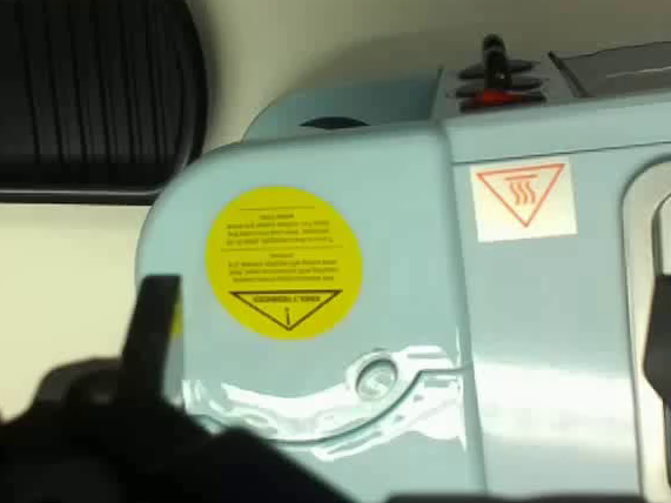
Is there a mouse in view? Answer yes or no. No.
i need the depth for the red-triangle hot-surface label 13.0 inches.
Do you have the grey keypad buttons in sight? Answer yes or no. No.
